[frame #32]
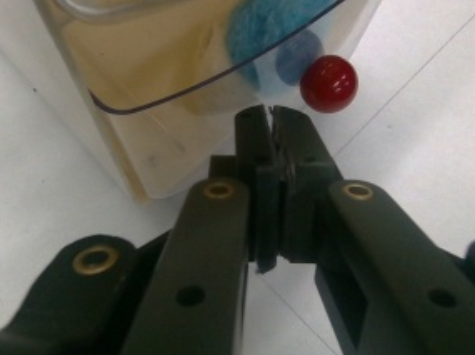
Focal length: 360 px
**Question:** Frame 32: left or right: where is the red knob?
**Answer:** right

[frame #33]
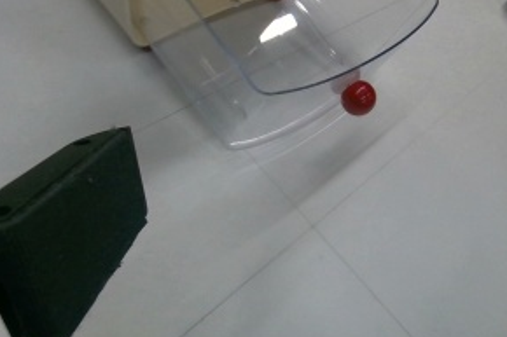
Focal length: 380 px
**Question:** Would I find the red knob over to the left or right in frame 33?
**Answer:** right

